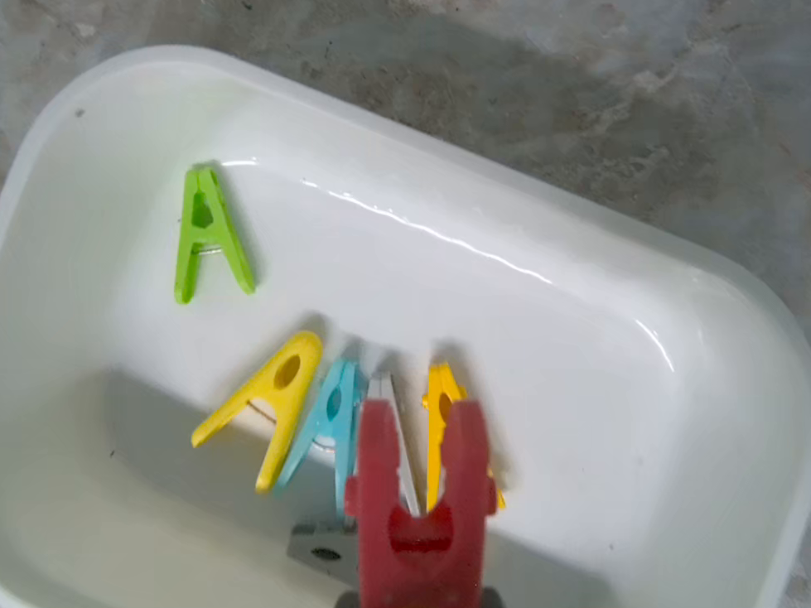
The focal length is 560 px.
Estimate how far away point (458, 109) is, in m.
0.223
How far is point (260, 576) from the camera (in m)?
0.209
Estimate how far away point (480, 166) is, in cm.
15.8
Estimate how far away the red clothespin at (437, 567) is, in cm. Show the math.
Physical size ≈ 1.7 cm
Opposite edges: (359, 567), (481, 567)
Apparent size = 481 − 359 = 122 px
Depth = focal length × physical size ÷ apparent size = 560 × 1.7 ÷ 122 = 7.8 cm
